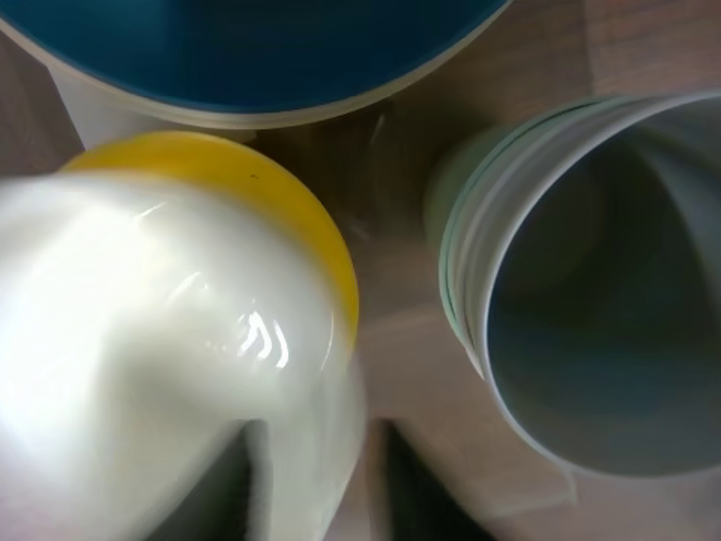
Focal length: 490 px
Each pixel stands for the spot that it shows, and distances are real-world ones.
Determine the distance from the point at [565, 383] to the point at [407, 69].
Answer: 0.098m
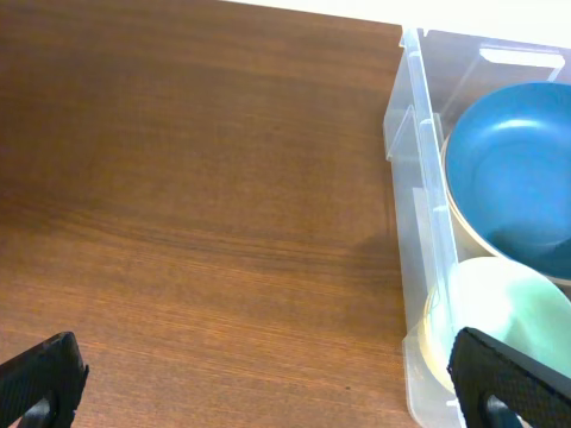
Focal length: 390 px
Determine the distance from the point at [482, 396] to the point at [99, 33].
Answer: 0.619m
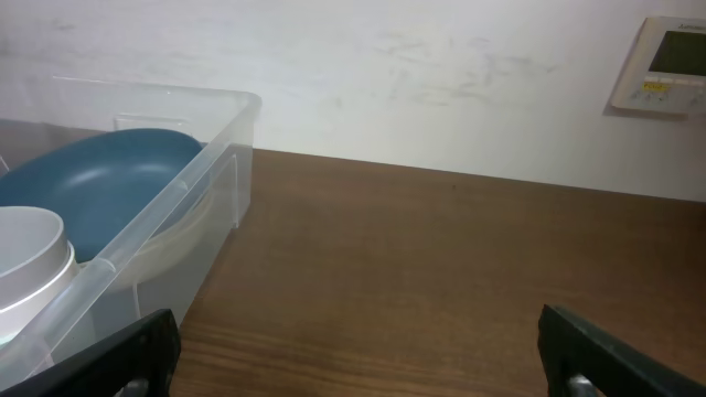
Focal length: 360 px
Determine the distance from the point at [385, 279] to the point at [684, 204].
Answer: 0.564m
